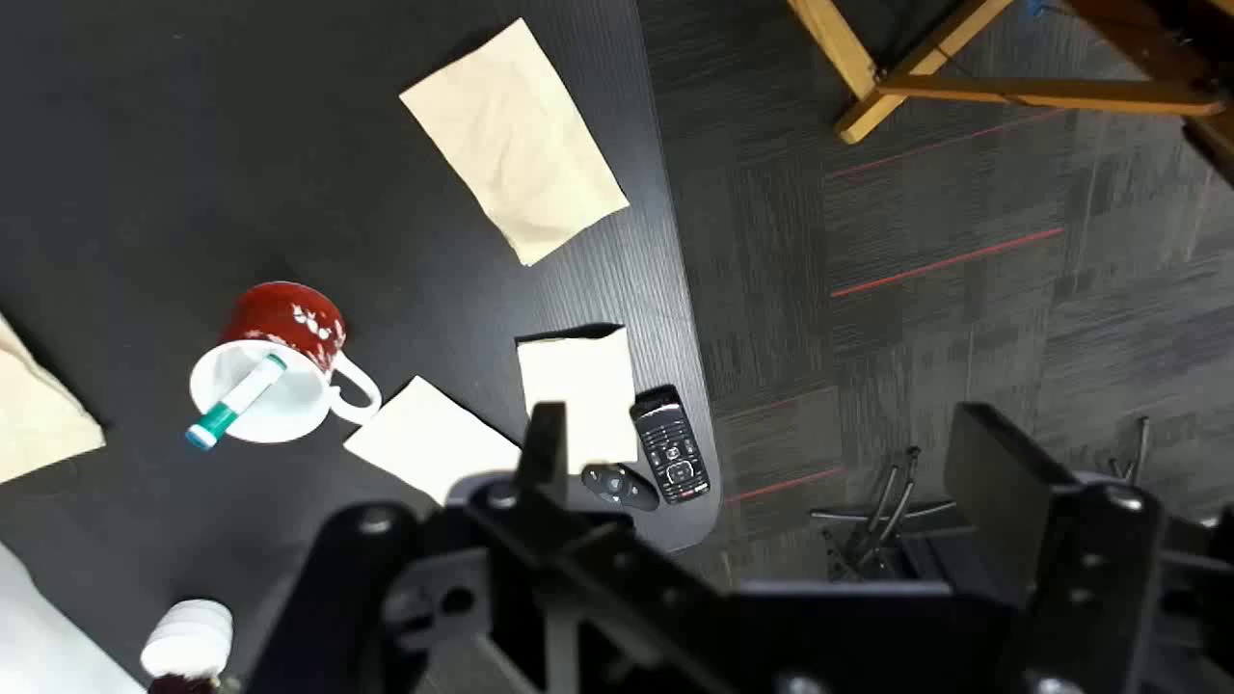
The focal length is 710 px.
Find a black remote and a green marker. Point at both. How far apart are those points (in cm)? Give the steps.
Black remote: pixel (673, 445), depth ≈ 74.1 cm
Green marker: pixel (254, 386), depth ≈ 54.3 cm
Gap in the image plane ≈ 34.4 cm
Depth gap = 74.1 - 54.3 = 19.8 cm
Total distance = √(gap in the image plane² + depth gap²) = √(34.4² + 19.8²) = 39.7 cm
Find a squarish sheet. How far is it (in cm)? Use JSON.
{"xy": [583, 386], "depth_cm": 69.8}
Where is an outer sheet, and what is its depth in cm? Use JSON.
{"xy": [40, 414], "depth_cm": 60.7}
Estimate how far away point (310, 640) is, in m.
0.084
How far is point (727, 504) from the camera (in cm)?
225.7
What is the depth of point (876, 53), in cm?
153.8
